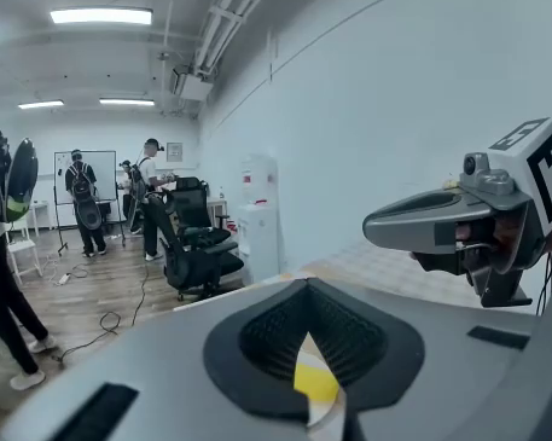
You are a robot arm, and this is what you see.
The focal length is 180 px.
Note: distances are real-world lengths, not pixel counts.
- Tell me how far it is between point (152, 82) and point (141, 112).
- Approx. 0.98m
- Tell me how far it is between point (447, 53) and point (359, 106).
- Approx. 0.52m
- Tell me how far it is between point (154, 74) and point (378, 190).
- Approx. 4.44m
- Where along the depth axis is point (154, 74), counting from the camera?
- Approx. 2.63m
- depth check: point (359, 106) vs point (152, 82), which is farther
- Point (152, 82)
- Is point (378, 190) set back farther from the camera than point (248, 270)? Write 1 for yes and 0 for no.
- 0
- Let me know the depth of point (141, 112).
- Approx. 3.54m
- At what distance from the camera does point (447, 53) appear?
- Approx. 0.36m
